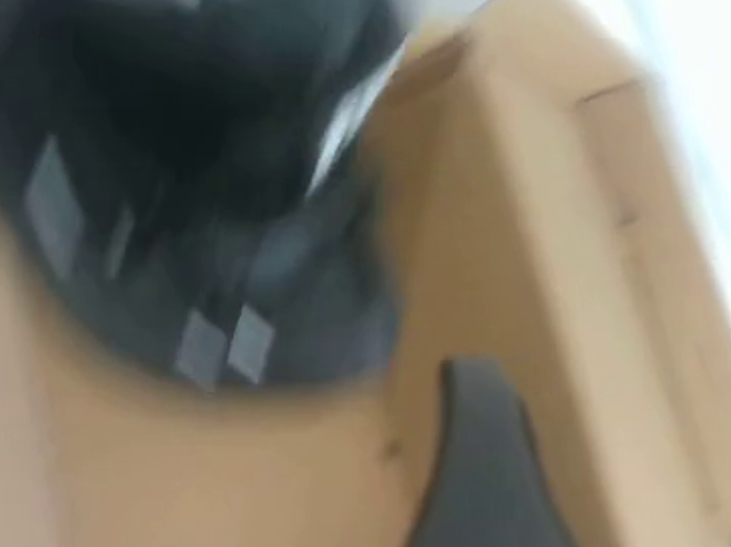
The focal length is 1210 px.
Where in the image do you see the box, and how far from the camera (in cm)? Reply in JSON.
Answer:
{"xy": [536, 218], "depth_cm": 49.3}

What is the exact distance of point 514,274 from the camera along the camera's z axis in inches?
19.65

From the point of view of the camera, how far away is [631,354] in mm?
572

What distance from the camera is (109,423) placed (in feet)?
1.625

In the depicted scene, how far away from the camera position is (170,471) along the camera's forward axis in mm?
504

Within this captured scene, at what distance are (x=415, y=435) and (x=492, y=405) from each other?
0.464 metres

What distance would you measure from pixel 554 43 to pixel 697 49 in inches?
8.02

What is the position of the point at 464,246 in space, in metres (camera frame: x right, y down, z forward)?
(0.042, -0.012, 0.520)

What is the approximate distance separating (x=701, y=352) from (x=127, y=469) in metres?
0.307

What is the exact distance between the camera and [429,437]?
0.554 meters

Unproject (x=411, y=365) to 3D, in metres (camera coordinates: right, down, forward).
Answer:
(0.021, 0.042, 0.557)

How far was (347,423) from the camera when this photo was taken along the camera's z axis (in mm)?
558

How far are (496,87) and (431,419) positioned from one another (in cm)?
15.3

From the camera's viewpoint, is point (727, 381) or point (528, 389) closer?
point (528, 389)

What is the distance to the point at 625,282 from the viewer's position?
61.3 centimetres

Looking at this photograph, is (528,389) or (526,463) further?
(528,389)

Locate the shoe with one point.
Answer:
(232, 260)

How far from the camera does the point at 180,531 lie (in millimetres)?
500
